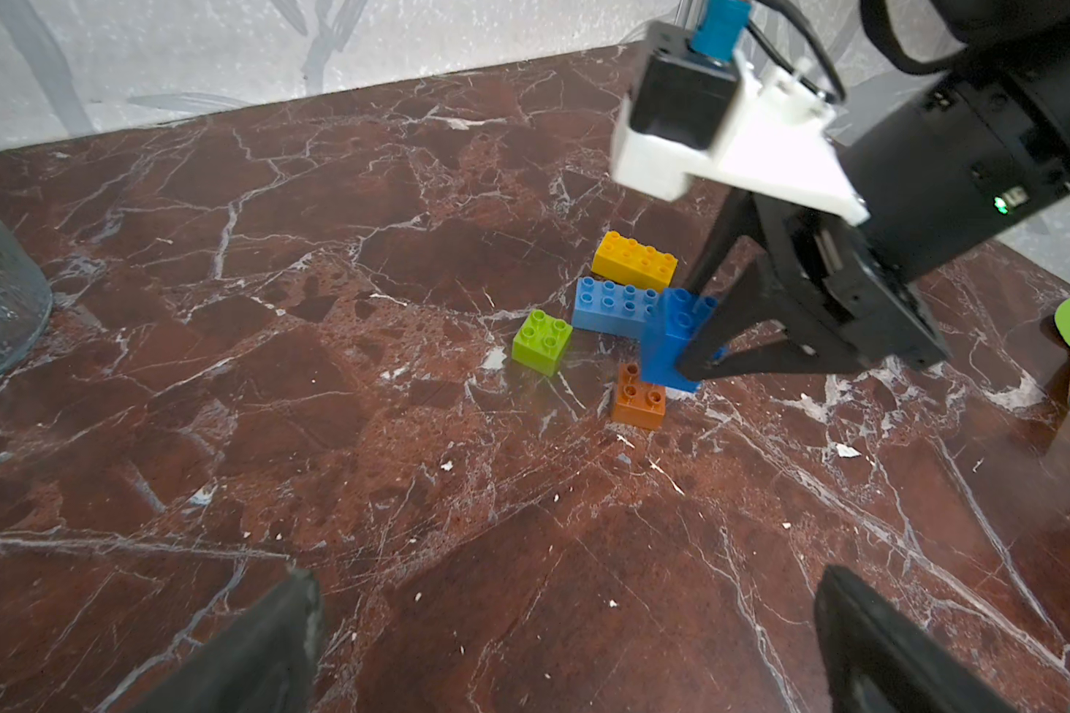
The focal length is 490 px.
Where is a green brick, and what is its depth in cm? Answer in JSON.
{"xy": [539, 345], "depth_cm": 32.9}
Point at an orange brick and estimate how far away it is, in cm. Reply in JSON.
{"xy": [636, 410], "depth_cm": 31.2}
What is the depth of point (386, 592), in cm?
24.1
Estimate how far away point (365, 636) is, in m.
0.23
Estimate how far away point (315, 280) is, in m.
0.36
